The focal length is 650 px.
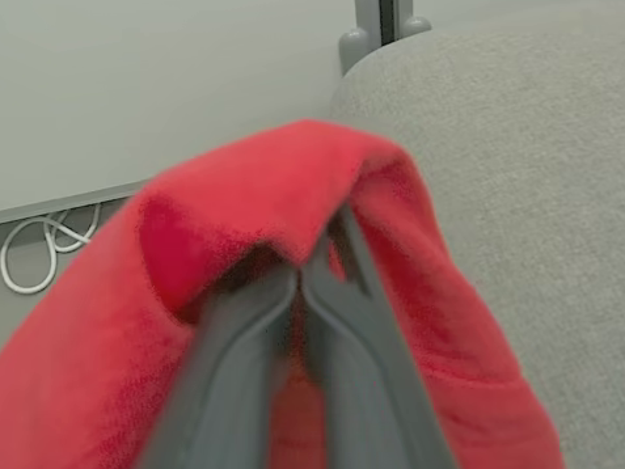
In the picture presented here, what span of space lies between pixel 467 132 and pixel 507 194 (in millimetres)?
65

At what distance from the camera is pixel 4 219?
0.87 m

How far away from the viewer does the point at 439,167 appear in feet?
1.23

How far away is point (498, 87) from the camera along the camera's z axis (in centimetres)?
41.3

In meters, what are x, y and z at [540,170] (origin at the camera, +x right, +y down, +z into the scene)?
(0.122, -0.034, 0.344)

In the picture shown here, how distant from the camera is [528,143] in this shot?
1.191 ft

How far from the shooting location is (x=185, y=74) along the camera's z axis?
0.78 metres

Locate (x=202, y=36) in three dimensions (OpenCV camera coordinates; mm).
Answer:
(-133, -238, 747)

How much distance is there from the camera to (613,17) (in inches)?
18.26

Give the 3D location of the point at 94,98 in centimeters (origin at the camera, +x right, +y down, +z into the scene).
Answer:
(-27.0, -16.7, 77.4)

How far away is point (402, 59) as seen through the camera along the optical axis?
489 millimetres

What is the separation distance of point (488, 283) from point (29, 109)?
0.66m

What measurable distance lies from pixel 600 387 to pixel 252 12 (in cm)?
60.9

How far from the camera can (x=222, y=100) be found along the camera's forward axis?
80.7 cm

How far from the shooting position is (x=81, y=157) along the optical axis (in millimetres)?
827
